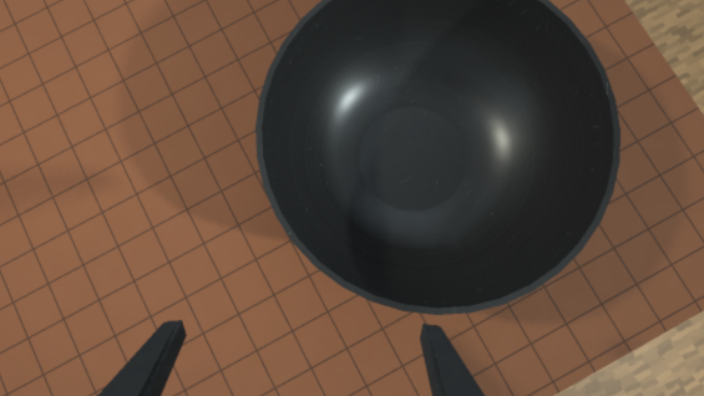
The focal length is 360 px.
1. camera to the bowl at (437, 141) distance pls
23.3 centimetres
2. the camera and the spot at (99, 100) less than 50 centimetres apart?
yes
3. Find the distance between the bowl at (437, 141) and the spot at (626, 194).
12.2 centimetres
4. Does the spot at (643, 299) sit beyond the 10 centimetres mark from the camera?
yes
